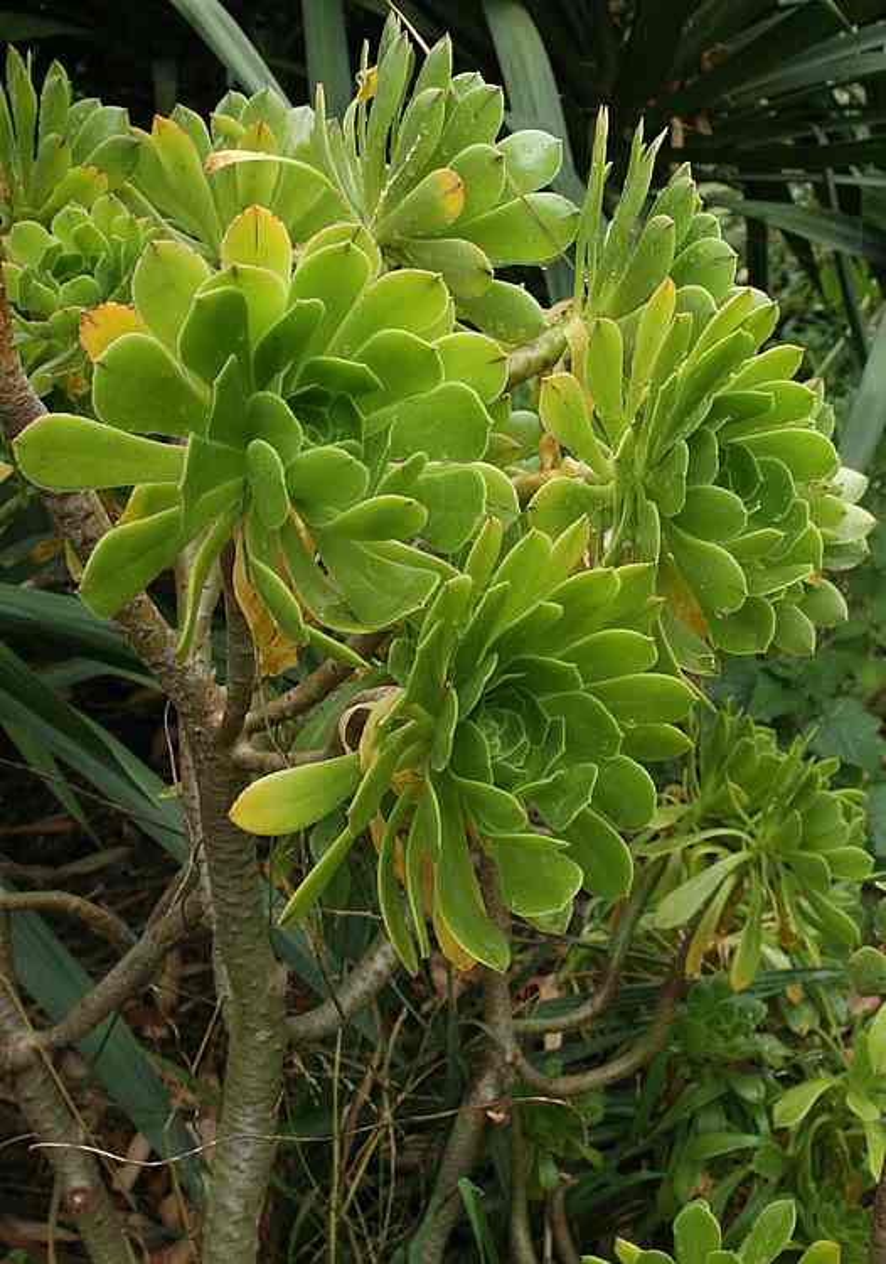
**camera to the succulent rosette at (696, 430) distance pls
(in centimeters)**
88.9

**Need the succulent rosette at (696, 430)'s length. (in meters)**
0.238

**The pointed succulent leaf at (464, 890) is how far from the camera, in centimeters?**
86.6

